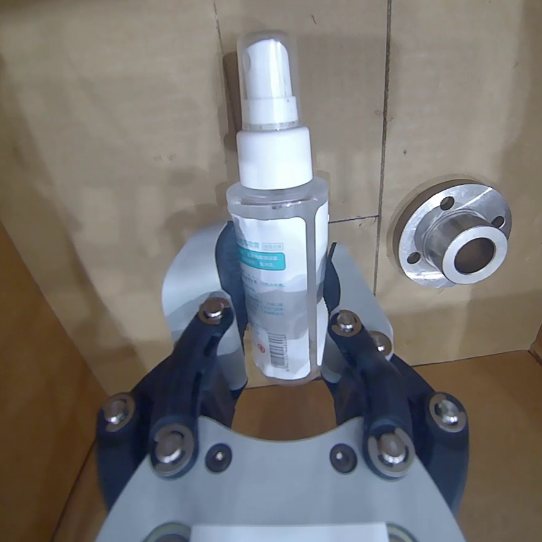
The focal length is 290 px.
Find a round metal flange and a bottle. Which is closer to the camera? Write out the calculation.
Round metal flange: pixel (454, 238), depth ≈ 14.1 cm
Bottle: pixel (277, 207), depth ≈ 10.0 cm
Comparison: 10.0 < 14.1
Answer: bottle
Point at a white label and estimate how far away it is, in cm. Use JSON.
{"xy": [272, 247], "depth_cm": 10.7}
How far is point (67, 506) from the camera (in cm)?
15.7
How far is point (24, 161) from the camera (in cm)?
13.1
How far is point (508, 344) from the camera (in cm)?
20.7
